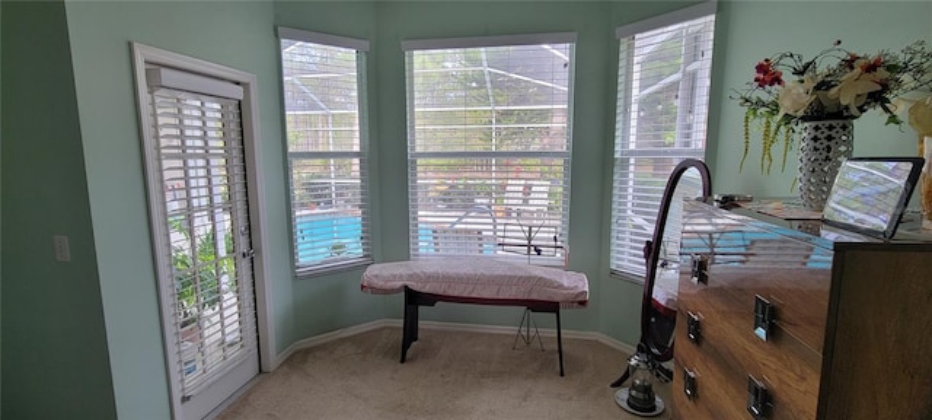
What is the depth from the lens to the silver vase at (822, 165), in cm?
120.7
